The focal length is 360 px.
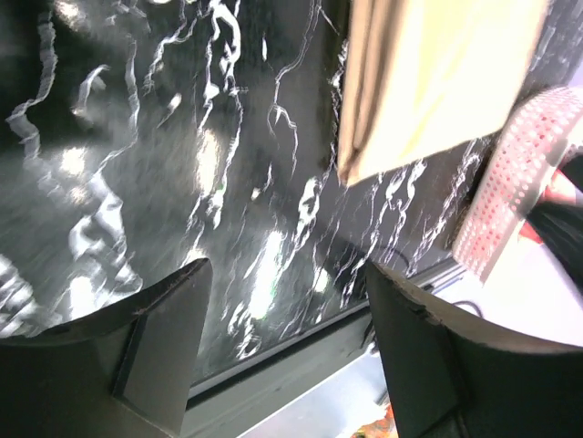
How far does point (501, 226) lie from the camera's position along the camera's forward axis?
0.537 meters

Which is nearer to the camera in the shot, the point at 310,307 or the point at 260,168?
the point at 260,168

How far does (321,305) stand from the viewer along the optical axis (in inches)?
16.69

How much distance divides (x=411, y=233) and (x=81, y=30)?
440 millimetres

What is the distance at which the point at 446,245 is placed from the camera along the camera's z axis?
0.637 m

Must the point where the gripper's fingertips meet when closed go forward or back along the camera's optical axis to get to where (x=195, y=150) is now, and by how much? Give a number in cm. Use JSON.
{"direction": "forward", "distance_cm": 5.5}

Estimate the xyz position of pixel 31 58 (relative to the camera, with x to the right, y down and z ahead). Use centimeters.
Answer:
(-10.2, -6.3, 13.6)

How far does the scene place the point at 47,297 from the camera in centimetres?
19.3

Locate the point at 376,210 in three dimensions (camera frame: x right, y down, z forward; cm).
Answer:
(9.2, -1.3, 38.9)

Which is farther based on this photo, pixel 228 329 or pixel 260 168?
pixel 228 329

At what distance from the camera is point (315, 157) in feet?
0.907

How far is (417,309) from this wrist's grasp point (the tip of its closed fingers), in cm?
6.7

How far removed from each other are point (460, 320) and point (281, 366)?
0.390 metres

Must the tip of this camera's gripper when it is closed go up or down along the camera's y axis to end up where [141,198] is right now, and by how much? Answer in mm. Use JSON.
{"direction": "up", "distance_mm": 33}

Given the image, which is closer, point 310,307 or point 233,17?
point 233,17

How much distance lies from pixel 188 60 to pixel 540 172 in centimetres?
47.8

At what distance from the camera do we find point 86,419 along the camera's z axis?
65 millimetres

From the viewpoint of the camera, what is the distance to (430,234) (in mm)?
545

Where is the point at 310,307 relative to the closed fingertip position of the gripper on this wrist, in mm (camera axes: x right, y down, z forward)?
(22, 78, 258)

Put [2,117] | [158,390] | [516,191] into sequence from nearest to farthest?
[158,390] → [2,117] → [516,191]

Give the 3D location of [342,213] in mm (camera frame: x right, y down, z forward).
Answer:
(48, -9, 345)

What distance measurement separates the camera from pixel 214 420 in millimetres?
396

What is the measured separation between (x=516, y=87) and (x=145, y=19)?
1.140ft

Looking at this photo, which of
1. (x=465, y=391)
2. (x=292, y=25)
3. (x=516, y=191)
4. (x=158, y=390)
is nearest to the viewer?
(x=465, y=391)

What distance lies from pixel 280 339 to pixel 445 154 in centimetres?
29.5

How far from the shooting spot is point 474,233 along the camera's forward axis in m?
0.590
